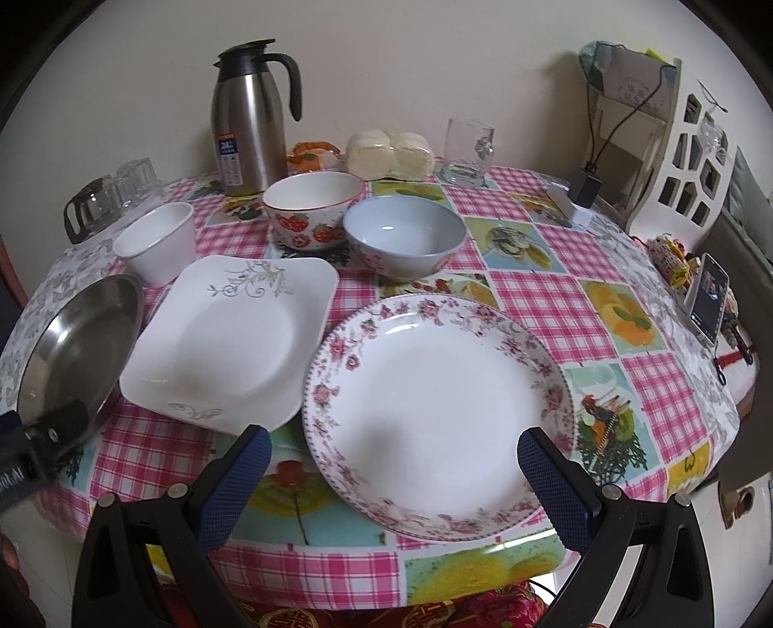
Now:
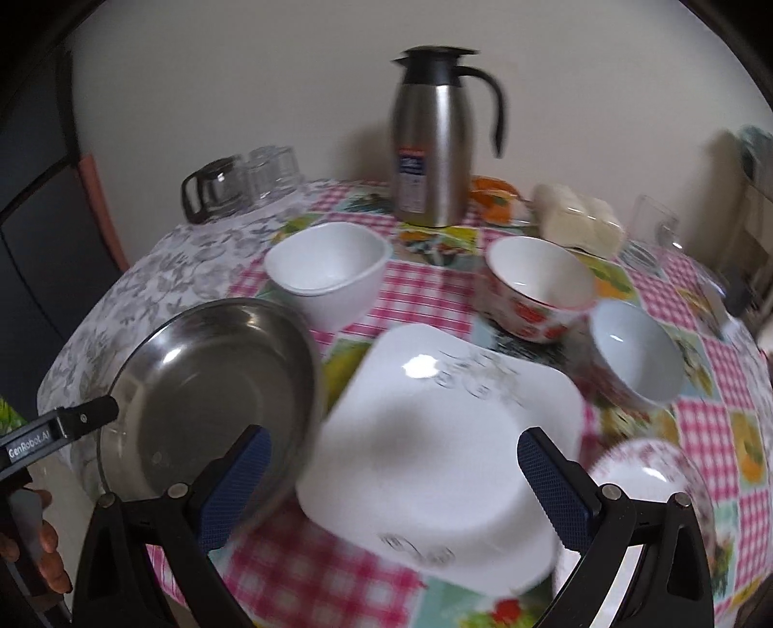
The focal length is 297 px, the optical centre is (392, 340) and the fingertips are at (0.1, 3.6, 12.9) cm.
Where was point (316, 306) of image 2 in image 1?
[143, 265]
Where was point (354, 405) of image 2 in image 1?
[158, 323]
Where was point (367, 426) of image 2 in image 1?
[170, 336]
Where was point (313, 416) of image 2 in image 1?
[132, 338]
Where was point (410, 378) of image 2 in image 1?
[204, 296]
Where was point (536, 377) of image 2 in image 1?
[297, 268]
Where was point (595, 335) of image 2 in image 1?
[346, 222]
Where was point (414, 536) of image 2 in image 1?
[197, 404]
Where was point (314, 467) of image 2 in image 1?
[129, 366]
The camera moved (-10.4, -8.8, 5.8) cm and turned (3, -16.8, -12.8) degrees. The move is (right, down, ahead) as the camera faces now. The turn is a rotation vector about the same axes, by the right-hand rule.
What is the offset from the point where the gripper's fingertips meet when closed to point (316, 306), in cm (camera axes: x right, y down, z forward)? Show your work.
Same point in image 1: (143, 265)
Lens distortion: too large to triangulate
Depth by eye ≈ 23.9 cm
Right of the camera = (x − centre x) × depth ÷ focal length = (316 − 392) × 23.9 ÷ 297 = -6.1 cm
Down from the camera = (y − centre y) × depth ÷ focal length = (306 − 340) × 23.9 ÷ 297 = -2.7 cm
Offset = (right, down, depth) − fingertips = (-6.1, -2.7, 23.9) − (0.1, 3.6, 12.9) = (-6.2, -6.3, 11.0) cm
If I closed now, would that point be between the fingertips? no
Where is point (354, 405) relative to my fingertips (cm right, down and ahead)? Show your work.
Same point in image 1: (158, 323)
Lens distortion: too large to triangulate
Depth by eye ≈ 20.0 cm
Right of the camera = (x − centre x) × depth ÷ focal length = (354 − 392) × 20.0 ÷ 297 = -2.6 cm
Down from the camera = (y − centre y) × depth ÷ focal length = (405 − 340) × 20.0 ÷ 297 = 4.4 cm
Offset = (right, down, depth) − fingertips = (-2.6, 4.4, 20.0) − (0.1, 3.6, 12.9) = (-2.7, 0.8, 7.1) cm
If I closed now, would that point be between the fingertips? no
